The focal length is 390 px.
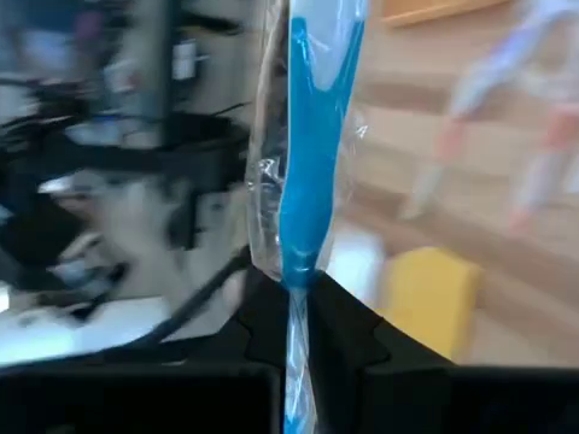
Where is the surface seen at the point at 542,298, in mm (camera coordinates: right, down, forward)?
(213, 69, 347)

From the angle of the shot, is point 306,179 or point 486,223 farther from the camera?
point 486,223

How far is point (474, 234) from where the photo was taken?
0.397 meters

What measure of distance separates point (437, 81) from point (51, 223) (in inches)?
15.52

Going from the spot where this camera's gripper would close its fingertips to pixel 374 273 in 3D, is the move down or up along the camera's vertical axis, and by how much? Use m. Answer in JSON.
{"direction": "down", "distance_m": 0.053}

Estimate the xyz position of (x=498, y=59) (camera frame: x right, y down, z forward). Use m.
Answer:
(0.190, -0.144, 0.372)

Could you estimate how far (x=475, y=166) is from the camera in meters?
0.395

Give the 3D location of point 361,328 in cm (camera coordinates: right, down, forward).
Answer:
(1.3, 2.0, 7.1)

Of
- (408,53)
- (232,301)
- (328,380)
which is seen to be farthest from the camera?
(232,301)

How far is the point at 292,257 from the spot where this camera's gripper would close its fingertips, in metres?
0.016

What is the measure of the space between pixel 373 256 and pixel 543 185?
0.679 ft

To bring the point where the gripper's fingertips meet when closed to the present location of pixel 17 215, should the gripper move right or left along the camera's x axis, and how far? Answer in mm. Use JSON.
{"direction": "left", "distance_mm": 169}

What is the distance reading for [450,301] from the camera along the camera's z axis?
0.413 meters

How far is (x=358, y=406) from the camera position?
0.061 meters

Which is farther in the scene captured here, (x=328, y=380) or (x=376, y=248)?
(x=376, y=248)

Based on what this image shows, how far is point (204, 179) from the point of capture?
2.101 feet

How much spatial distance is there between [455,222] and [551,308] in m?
0.113

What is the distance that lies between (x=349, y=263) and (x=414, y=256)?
0.088m

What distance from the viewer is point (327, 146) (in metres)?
0.095

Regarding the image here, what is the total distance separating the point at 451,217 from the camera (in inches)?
16.49

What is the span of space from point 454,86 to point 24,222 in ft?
1.327

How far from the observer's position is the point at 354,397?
0.063m

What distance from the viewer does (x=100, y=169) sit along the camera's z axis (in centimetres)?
59.0

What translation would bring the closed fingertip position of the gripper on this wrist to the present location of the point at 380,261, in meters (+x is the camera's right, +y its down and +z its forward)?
(0.112, 0.037, 0.395)

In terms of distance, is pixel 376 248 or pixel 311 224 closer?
pixel 311 224

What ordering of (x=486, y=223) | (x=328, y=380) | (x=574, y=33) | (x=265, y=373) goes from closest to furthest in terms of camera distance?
1. (x=265, y=373)
2. (x=328, y=380)
3. (x=574, y=33)
4. (x=486, y=223)

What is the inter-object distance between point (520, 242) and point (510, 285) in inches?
1.56
